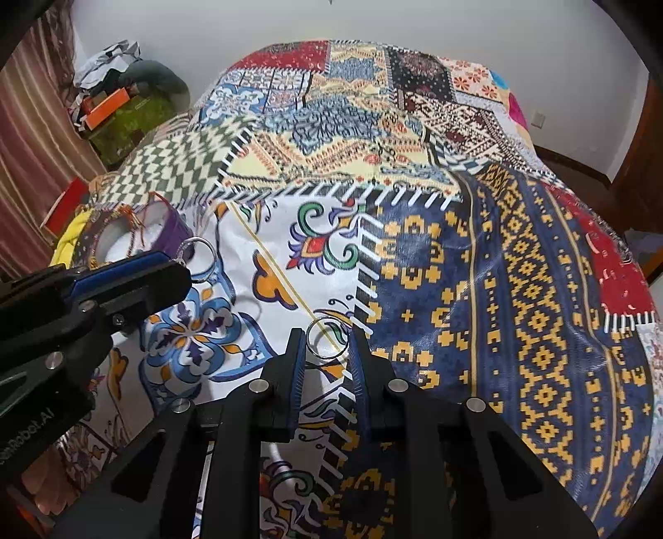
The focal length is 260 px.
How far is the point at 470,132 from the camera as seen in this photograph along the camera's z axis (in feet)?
1.154

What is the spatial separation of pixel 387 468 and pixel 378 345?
66 mm

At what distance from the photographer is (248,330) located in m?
0.142

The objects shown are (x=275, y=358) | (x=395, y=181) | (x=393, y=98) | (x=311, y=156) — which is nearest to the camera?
(x=275, y=358)

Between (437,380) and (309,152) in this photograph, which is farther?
(309,152)

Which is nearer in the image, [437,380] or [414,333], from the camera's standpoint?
[437,380]

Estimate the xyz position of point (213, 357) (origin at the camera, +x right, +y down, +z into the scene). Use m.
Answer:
(-0.062, 0.047, 0.131)

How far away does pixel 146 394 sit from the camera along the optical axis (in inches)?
4.45

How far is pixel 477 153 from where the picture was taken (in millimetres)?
315

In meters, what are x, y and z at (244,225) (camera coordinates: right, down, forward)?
(-0.050, -0.031, 0.155)

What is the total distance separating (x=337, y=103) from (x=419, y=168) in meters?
0.143

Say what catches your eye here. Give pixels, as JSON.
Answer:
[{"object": "plain silver ring", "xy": [325, 317]}]

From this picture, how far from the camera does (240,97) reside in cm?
40.7

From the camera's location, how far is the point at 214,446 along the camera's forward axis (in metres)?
0.052

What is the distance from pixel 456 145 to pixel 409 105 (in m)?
0.130

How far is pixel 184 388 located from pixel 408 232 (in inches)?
6.05

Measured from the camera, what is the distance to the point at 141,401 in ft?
0.363

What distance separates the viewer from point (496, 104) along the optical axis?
1.239 ft
